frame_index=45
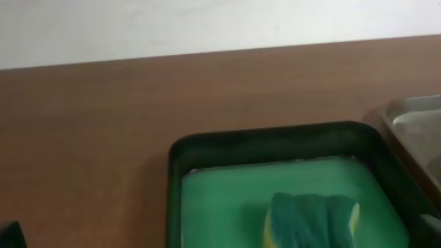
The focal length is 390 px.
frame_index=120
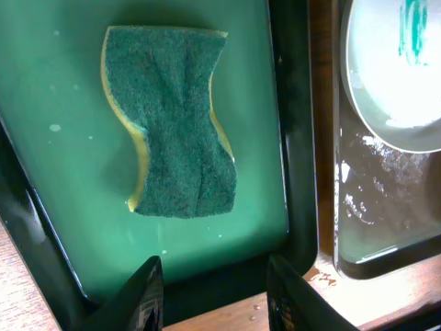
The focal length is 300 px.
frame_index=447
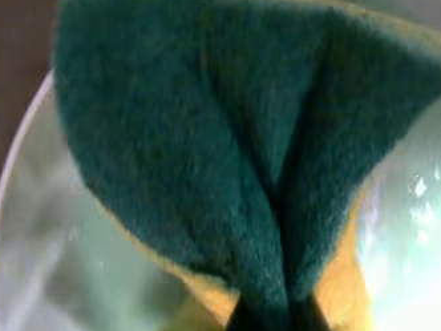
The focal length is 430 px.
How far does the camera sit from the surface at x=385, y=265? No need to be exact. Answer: 13 cm
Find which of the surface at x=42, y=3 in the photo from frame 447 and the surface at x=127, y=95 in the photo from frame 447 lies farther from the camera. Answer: the surface at x=42, y=3 in the photo from frame 447
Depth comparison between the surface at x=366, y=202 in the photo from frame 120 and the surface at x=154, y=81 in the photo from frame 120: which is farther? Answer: the surface at x=366, y=202 in the photo from frame 120
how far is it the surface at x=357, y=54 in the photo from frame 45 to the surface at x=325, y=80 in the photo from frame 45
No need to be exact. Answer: 10 cm
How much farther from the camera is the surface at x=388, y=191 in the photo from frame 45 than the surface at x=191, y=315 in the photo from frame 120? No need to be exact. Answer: 11 cm
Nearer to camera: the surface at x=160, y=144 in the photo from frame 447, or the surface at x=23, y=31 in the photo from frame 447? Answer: the surface at x=160, y=144 in the photo from frame 447
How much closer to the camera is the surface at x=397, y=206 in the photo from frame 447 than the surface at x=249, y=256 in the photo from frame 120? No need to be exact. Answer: 13 cm
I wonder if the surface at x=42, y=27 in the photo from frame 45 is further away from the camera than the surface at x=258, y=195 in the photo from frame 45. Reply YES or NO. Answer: YES
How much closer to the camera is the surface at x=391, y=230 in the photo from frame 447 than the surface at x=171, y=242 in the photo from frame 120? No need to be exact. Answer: 10 cm
